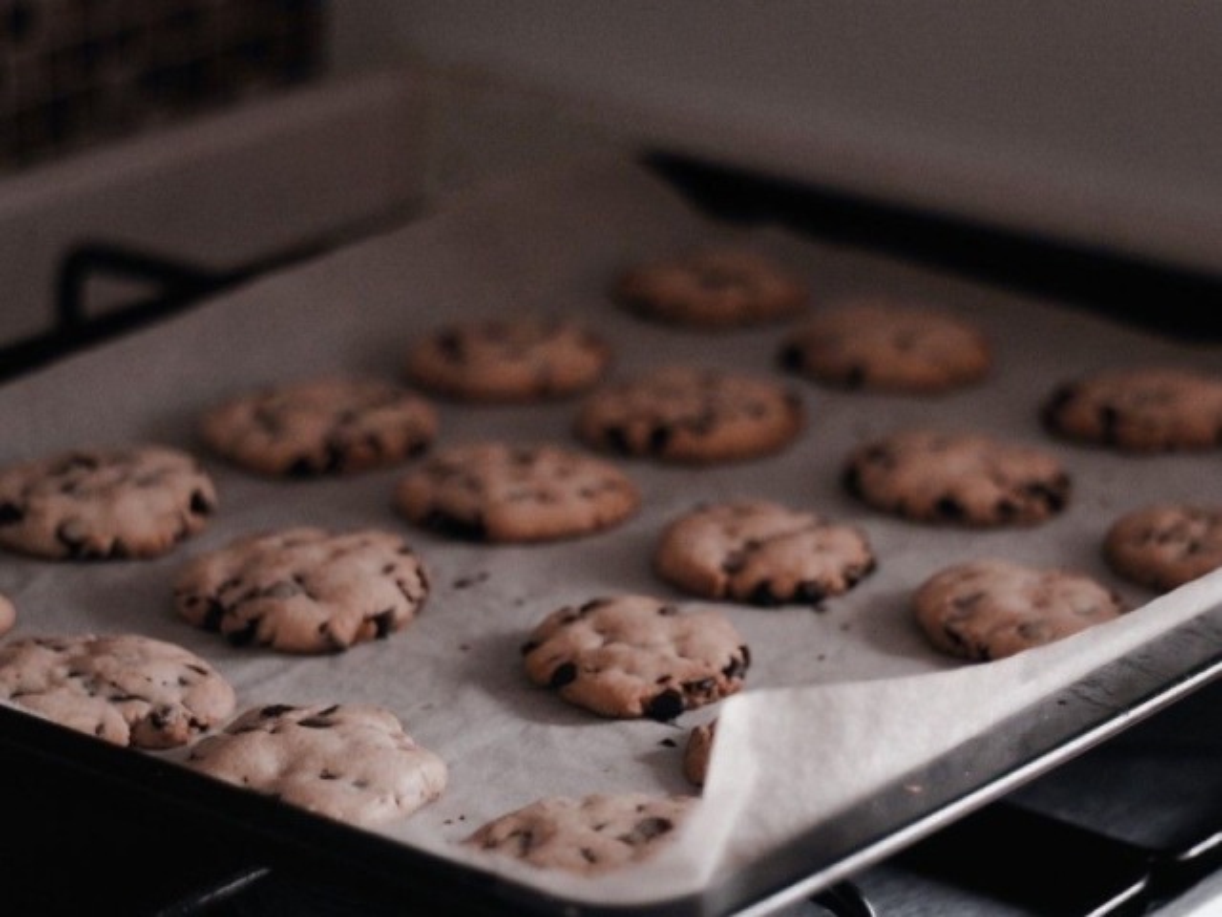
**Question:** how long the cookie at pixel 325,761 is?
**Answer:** ~2.8 inches

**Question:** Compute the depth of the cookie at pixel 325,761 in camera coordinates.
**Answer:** ~39.5 inches

